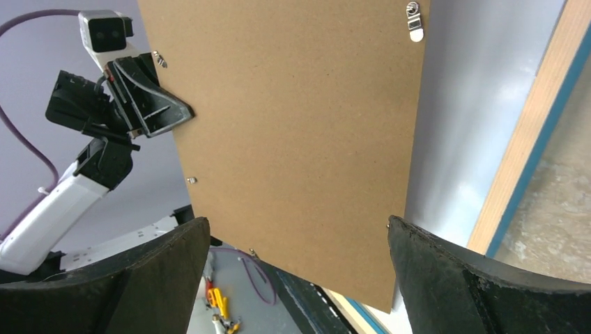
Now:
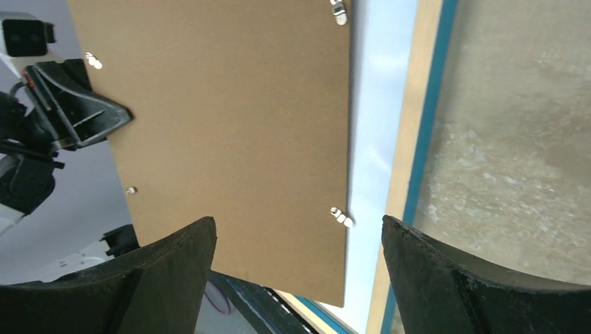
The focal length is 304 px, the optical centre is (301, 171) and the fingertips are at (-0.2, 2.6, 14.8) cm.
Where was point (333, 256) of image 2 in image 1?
[384, 268]
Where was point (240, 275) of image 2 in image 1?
[289, 270]
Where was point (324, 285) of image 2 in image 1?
[373, 292]
